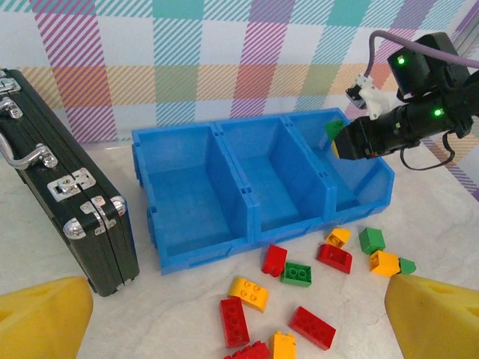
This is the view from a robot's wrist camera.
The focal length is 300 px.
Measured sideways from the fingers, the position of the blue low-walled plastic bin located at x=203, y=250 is 5.0 cm left.
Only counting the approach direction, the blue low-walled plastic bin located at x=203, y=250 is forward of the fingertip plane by 29.4 cm.
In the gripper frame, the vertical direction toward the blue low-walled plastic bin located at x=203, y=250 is down.
